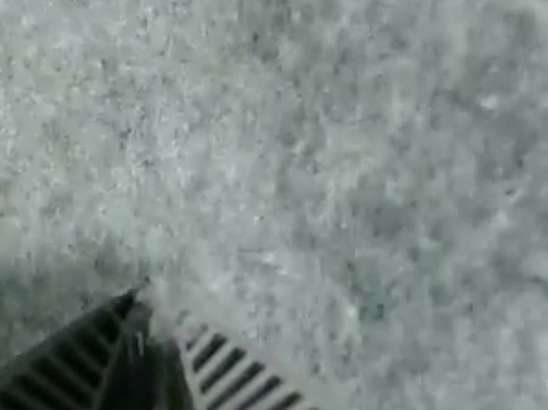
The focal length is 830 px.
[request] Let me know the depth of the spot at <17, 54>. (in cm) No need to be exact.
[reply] 14 centimetres
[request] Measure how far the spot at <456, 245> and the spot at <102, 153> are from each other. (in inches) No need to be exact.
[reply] 2 inches
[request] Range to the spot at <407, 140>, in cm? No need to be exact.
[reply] 13 centimetres
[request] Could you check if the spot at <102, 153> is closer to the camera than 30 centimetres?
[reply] Yes
